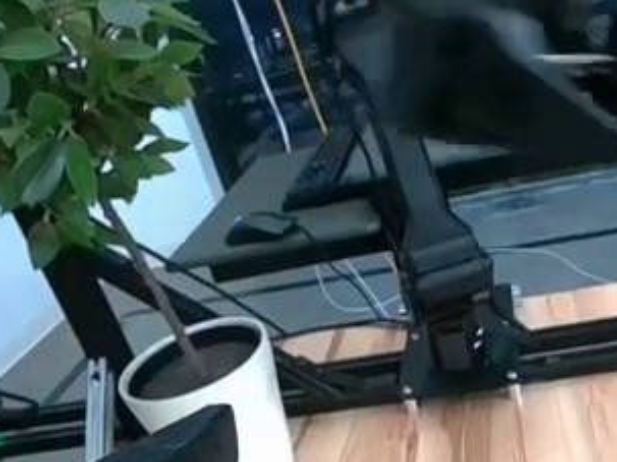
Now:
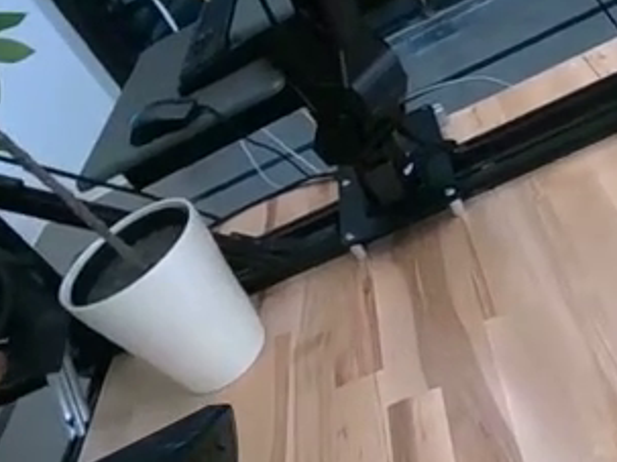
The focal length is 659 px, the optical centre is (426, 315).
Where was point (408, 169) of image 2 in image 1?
[477, 344]
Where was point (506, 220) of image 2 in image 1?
[558, 417]
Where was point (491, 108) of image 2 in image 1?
[565, 304]
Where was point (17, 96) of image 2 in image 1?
hidden
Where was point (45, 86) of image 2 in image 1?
hidden
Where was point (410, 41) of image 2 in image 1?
[490, 204]
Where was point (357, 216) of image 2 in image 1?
[418, 373]
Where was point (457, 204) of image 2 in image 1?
[515, 388]
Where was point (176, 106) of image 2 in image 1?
[275, 221]
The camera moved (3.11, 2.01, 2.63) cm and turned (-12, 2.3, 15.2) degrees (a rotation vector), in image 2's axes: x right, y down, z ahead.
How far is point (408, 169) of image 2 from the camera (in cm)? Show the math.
Same point in image 1: (477, 344)
Lens distortion: small
With the camera's turn undone = (477, 344) rotated by (12, -2.3, -15.2) degrees = (439, 196)
Disparity in x = 439 - 408 = 31 px
Pixels from centre = 439 - 426 = 13 px
Depth = (focal length × move right - pixels from centre × move ahead) / disparity = (659 × 3.11 - 13 × 2.63) / 31 = (2049.49 - 34.19) / 31 = 2015.3 / 31 = 65.0 cm
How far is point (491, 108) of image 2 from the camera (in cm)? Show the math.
Same point in image 1: (565, 304)
Lens distortion: small
With the camera's turn undone = (565, 304) rotated by (12, -2.3, -15.2) degrees = (515, 132)
Disparity in x = 515 - 491 = 24 px
Pixels from centre = 515 - 426 = 89 px
Depth = (focal length × move right - pixels from centre × move ahead) / disparity = (659 × 3.11 - 89 × 2.63) / 24 = (2049.49 - 234.07) / 24 = 1815.42 / 24 = 75.6 cm
